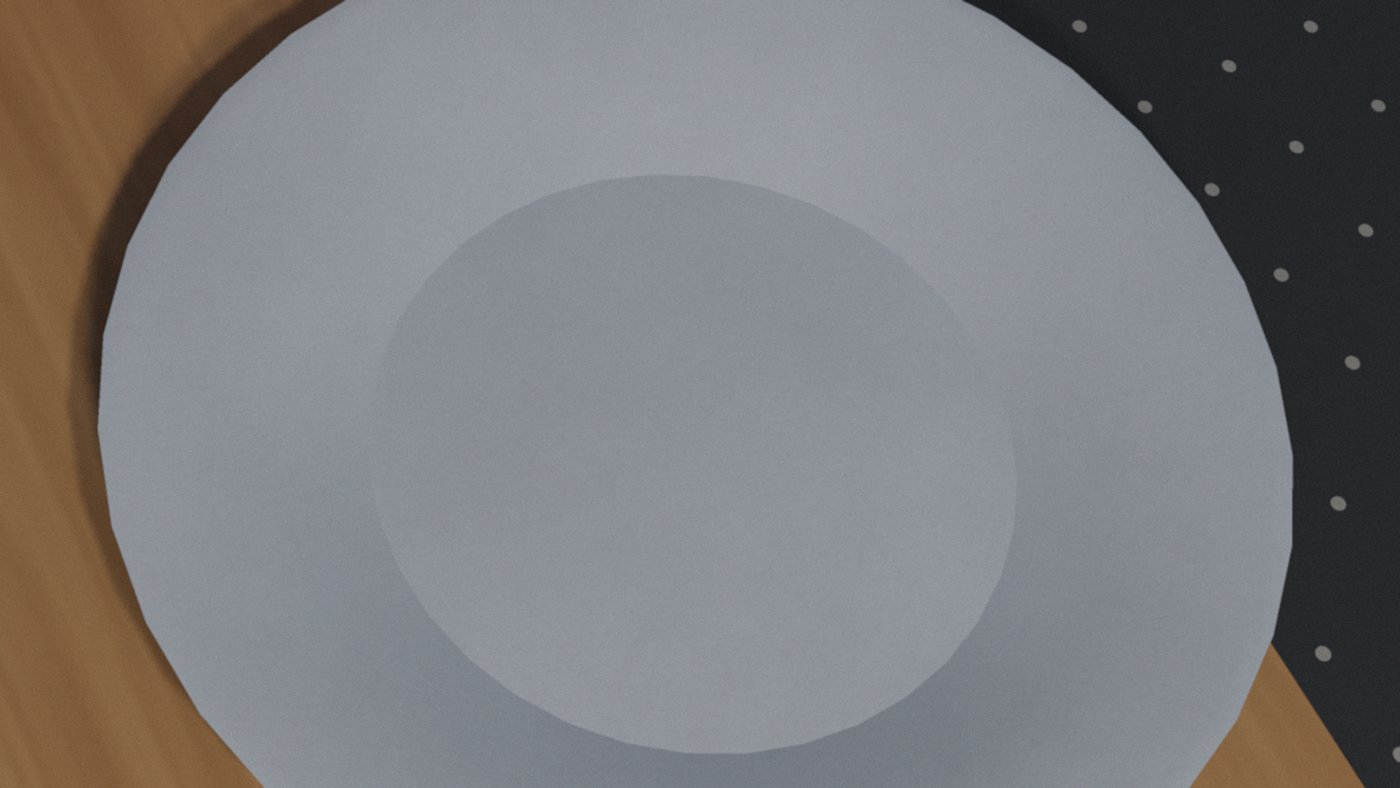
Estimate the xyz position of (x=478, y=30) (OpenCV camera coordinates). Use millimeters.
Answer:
(-33, -54, 403)

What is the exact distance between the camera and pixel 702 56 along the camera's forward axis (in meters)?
0.411

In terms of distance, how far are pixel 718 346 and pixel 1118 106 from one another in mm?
85

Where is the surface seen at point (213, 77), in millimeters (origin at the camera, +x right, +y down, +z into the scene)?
(-74, -48, 410)

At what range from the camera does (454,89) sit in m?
0.400

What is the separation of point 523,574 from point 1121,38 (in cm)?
14.2

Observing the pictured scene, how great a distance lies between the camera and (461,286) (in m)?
0.393

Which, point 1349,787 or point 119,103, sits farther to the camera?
point 119,103

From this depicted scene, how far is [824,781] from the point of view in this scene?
14.18 inches

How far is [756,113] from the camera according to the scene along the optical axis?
0.411m

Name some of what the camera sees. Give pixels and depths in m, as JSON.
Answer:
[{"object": "plate", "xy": [691, 409], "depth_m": 0.389}]

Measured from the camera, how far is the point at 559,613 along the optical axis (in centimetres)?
37.0

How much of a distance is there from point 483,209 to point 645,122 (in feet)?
0.095

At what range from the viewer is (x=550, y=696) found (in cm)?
36.4

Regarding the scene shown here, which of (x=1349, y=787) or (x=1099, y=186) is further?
(x=1099, y=186)

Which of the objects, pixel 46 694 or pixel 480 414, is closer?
pixel 46 694

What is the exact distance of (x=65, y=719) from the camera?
1.169ft
